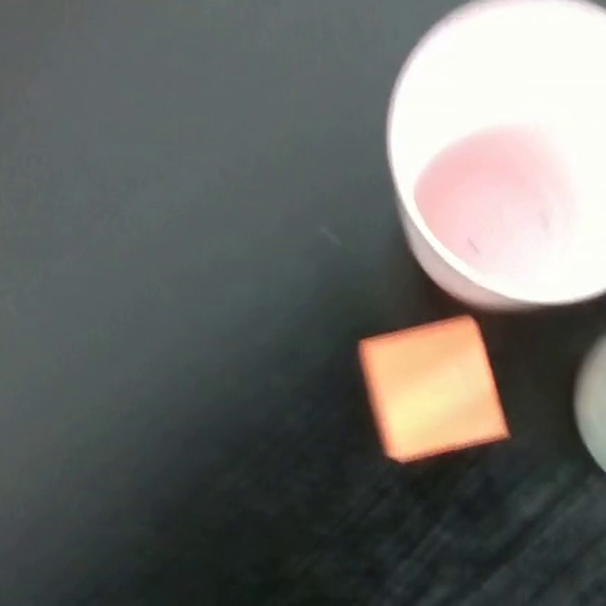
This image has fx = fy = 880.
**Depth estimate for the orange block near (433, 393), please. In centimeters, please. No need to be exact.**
about 31 cm

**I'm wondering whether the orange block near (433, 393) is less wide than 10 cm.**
yes

